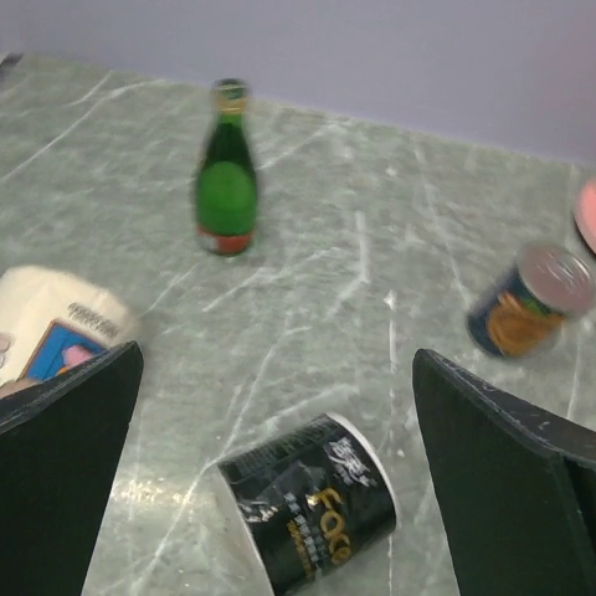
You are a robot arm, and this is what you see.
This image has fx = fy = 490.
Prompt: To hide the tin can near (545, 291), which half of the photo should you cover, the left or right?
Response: Right.

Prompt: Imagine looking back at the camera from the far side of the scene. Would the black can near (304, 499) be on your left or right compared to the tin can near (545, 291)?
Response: Right.

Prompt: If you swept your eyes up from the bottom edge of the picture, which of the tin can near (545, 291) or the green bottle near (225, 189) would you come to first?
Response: The tin can.

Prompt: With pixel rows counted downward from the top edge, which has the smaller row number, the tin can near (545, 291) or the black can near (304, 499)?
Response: The tin can.

